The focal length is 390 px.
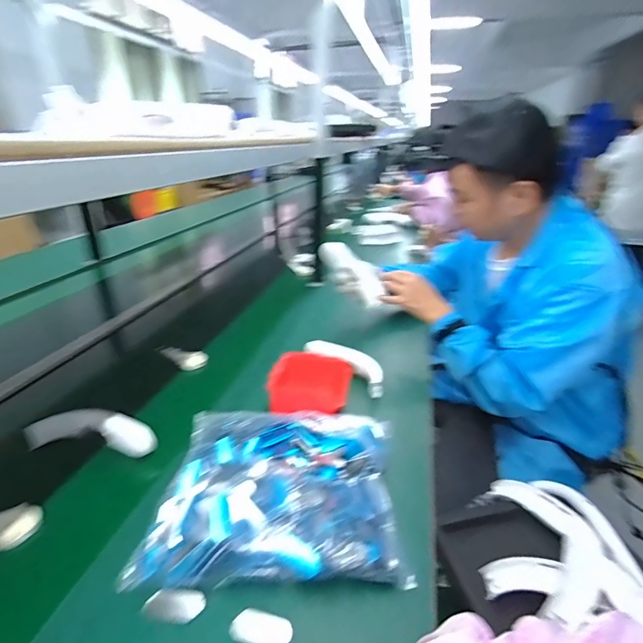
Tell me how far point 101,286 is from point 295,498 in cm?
140.5

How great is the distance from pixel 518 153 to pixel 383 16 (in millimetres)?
2189

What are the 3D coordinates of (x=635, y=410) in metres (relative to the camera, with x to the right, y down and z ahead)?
(1.117, 0.315, 1.389)

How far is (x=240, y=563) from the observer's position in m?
0.44

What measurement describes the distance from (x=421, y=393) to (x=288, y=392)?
0.25 m

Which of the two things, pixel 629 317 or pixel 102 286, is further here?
pixel 102 286

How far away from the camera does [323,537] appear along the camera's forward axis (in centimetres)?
44.2

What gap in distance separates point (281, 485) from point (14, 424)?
59.71 inches

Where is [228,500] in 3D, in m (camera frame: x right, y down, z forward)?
(-0.114, 0.221, 0.482)

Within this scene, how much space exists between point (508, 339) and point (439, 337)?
0.14 meters

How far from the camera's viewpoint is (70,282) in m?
2.06

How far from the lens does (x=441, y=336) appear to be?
2.659ft

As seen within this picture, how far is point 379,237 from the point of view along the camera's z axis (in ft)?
5.84

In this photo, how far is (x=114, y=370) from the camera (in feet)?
5.78

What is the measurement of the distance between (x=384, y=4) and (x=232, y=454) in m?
2.57

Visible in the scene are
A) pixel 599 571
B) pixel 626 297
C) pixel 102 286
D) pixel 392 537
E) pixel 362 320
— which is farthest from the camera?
pixel 102 286

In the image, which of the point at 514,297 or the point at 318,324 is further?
the point at 318,324

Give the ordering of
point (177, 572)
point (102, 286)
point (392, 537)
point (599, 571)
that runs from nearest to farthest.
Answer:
1. point (177, 572)
2. point (392, 537)
3. point (599, 571)
4. point (102, 286)

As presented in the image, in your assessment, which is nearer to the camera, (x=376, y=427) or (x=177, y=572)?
(x=177, y=572)

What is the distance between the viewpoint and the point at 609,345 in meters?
0.73

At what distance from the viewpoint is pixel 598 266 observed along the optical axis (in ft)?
2.09

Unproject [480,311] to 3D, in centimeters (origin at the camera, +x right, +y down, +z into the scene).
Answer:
(37.0, -2.2, 90.9)

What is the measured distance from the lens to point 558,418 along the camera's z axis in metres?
0.82
